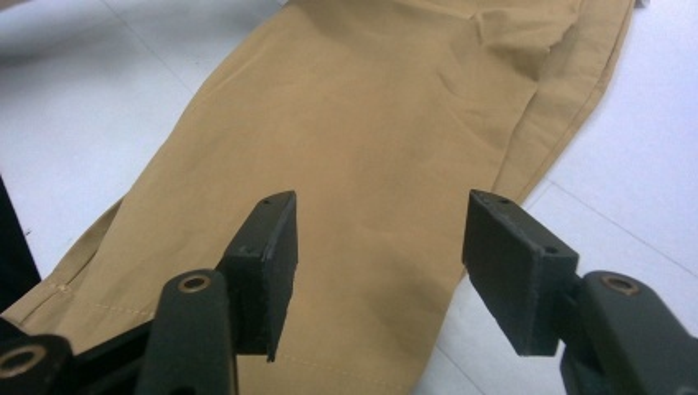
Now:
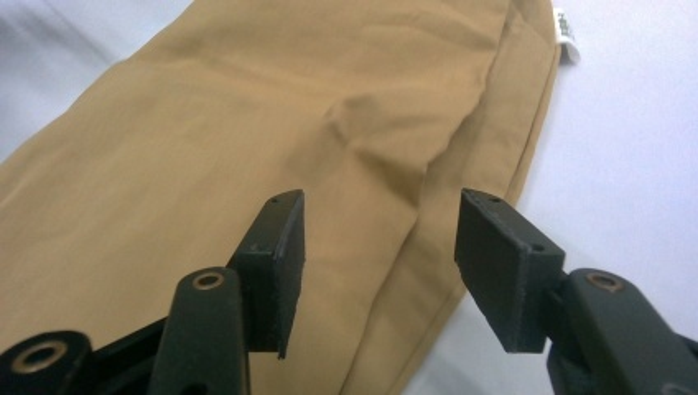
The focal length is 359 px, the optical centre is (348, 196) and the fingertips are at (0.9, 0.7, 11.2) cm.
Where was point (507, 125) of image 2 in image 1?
[598, 38]
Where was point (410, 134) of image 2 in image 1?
[533, 31]
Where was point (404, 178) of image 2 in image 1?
[531, 57]
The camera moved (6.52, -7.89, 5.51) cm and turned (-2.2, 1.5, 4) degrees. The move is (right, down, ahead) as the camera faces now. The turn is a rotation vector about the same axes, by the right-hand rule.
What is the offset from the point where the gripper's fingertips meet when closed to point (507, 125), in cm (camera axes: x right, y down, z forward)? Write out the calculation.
In image 1: (598, 38)
Lens distortion: small
Without the rotation = (598, 38) rotated by (2.2, -1.5, -4) degrees = (577, 7)
Shift in y = 7 - 125 = -118 px
Pixels from centre = 7 - 196 = -189 px
Depth = (focal length * move down - pixels from centre * move ahead) / shift = (359 * (-7.89) - (-189) * 5.51) / (-118) = (-2832.51 - (-1041.39)) / (-118) = -1791.12 / (-118) = 15.2 cm
Right of the camera = (x - centre x) * depth / focal length = (507 - 348) * 15.2 / 359 = 6.7 cm
Down from the camera = (y - centre y) * depth / focal length = (125 - 196) * 15.2 / 359 = -3.0 cm
Offset = (right, down, depth) - fingertips = (6.7, -3.0, 15.2) - (0.9, 0.7, 11.2) = (5.8, -3.7, 4.0) cm
Between the fingers? no
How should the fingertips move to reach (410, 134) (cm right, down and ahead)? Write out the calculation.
In image 1: (533, 31)
Lens distortion: small
Without the rotation = (533, 31) rotated by (2.2, -1.5, -4) degrees = (512, 4)
Shift in y = 4 - 134 = -130 px
Pixels from centre = 4 - 196 = -192 px
Depth = (focal length * move down - pixels from centre * move ahead) / shift = (359 * (-7.89) - (-192) * 5.51) / (-130) = (-2832.51 - (-1057.92)) / (-130) = -1774.59 / (-130) = 13.7 cm
Right of the camera = (x - centre x) * depth / focal length = (410 - 348) * 13.7 / 359 = 2.4 cm
Down from the camera = (y - centre y) * depth / focal length = (134 - 196) * 13.7 / 359 = -2.4 cm
Offset = (right, down, depth) - fingertips = (2.4, -2.4, 13.7) - (0.9, 0.7, 11.2) = (1.5, -3.1, 2.5) cm
Between the fingers? no
